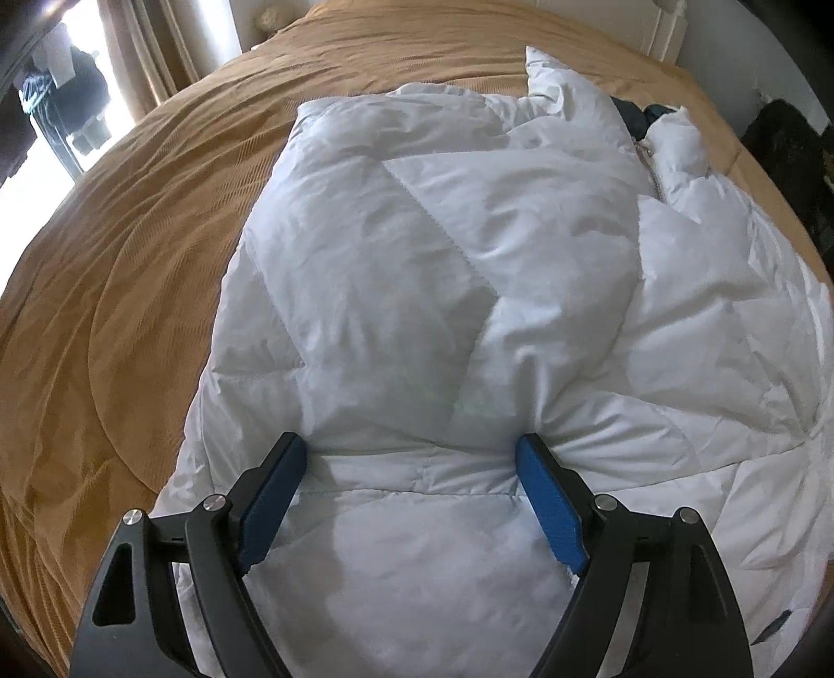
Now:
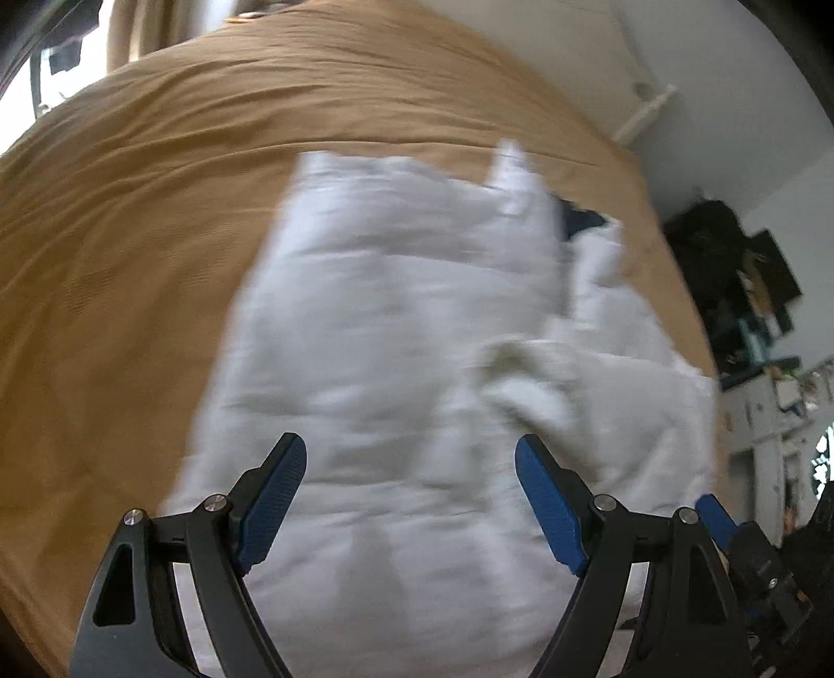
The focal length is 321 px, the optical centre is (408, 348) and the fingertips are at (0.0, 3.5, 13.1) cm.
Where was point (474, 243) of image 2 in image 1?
[512, 139]
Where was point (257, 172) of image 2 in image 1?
[264, 151]
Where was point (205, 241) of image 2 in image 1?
[214, 220]
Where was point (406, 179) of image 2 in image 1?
[416, 96]
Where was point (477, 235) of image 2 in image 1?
[516, 132]
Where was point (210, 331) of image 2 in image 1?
[213, 302]
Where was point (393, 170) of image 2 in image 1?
[401, 94]
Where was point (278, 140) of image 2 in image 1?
[283, 120]
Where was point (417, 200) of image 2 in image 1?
[430, 109]
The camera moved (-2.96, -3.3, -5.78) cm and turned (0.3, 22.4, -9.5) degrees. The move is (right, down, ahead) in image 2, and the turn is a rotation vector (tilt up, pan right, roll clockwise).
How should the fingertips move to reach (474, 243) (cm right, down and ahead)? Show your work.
In image 1: (512, 139)
Lens distortion: too large to triangulate
Depth ≈ 23.4 cm
Right of the camera ≈ 5.0 cm
Down from the camera ≈ -8.0 cm
From the fingertips = (right, down, depth) - fingertips = (5.0, -8.0, 23.4) - (0.0, 3.5, 13.1) = (5.0, -11.5, 10.3) cm
Between the fingers? no
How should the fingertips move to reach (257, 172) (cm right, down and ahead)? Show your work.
In image 1: (264, 151)
Lens distortion: noticeable, but triangulation still works here
Without the rotation = (264, 151) rotated by (-0.3, -22.4, 9.5) degrees = (123, 57)
Parallax in x = 123 - 257 = -134 px
Pixels from centre = 123 - 408 = -285 px
Depth = (focal length × move right - pixels from centre × move ahead) / parallax = (321 × (-2.96) - (-285) × (-5.78)) / (-134) = (-950.16 - 1647.3) / (-134) = -2597.46 / (-134) = 19.4 cm
Right of the camera ≈ -11.3 cm
Down from the camera ≈ -13.1 cm
From the fingertips = (right, down, depth) - fingertips = (-11.3, -13.1, 19.4) - (0.0, 3.5, 13.1) = (-11.3, -16.6, 6.3) cm
Between the fingers? no
